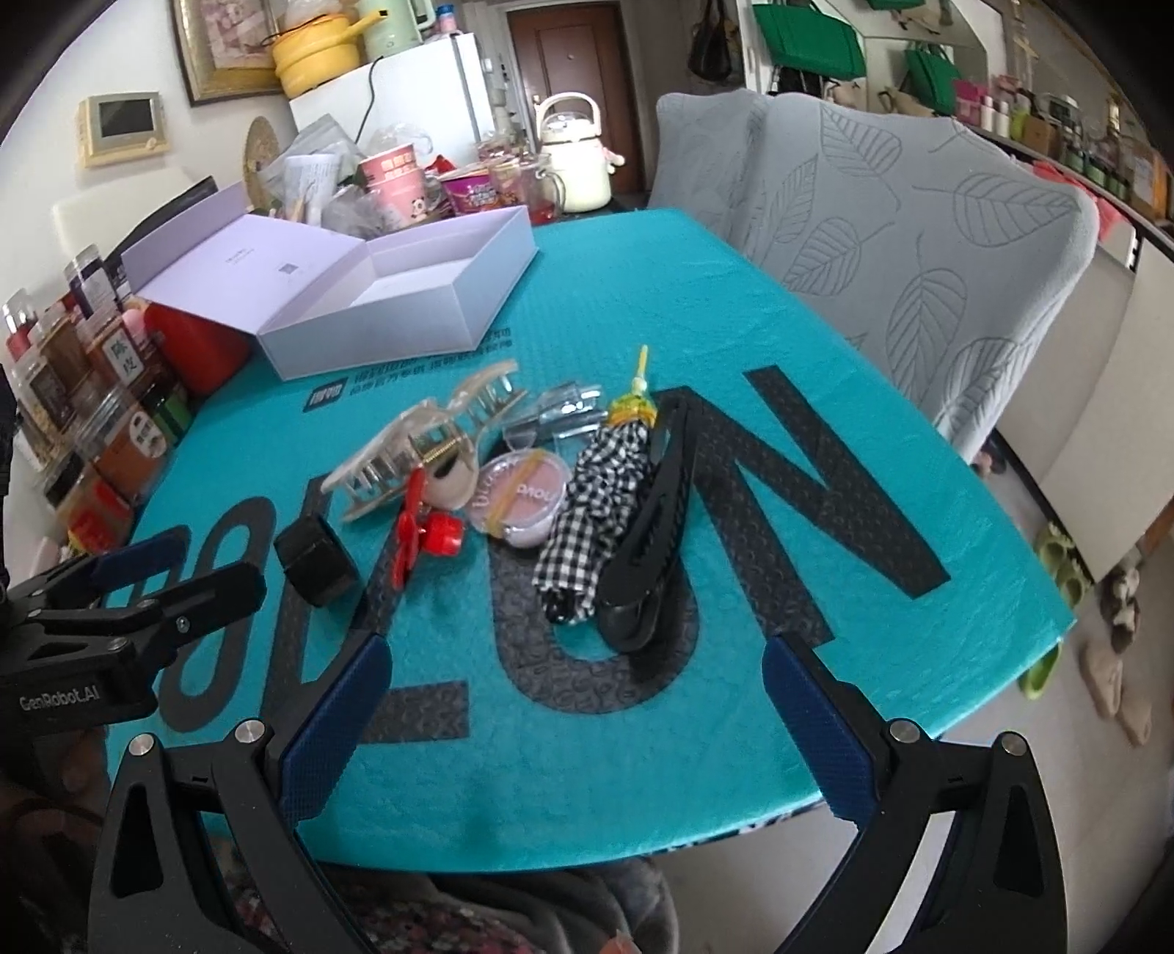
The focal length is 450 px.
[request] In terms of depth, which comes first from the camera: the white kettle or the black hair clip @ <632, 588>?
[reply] The black hair clip.
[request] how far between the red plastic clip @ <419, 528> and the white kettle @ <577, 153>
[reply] 0.588m.
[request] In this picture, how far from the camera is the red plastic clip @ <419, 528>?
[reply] 0.194m.
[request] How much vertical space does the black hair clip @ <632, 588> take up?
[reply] 0.034m.
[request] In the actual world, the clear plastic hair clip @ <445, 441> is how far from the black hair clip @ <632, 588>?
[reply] 0.114m.
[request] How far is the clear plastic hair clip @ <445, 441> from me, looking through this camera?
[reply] 0.204m.
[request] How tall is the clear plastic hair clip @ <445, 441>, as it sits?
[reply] 0.044m.
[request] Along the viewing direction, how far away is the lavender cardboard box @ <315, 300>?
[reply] 0.396m.
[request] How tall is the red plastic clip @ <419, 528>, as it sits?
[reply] 0.029m.
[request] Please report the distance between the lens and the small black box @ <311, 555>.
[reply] 0.172m.
